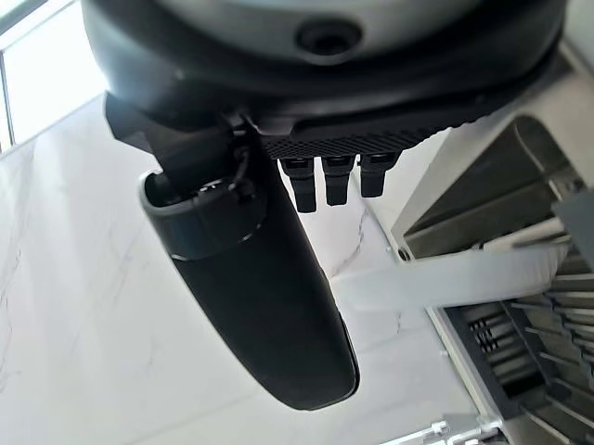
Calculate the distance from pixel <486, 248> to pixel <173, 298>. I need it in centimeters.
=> 54.9 centimeters
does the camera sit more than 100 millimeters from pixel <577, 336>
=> yes
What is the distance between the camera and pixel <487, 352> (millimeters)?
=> 333 millimeters
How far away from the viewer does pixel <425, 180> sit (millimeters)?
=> 240 millimeters
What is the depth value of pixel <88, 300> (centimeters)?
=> 58.8 centimeters
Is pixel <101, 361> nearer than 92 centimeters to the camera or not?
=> yes
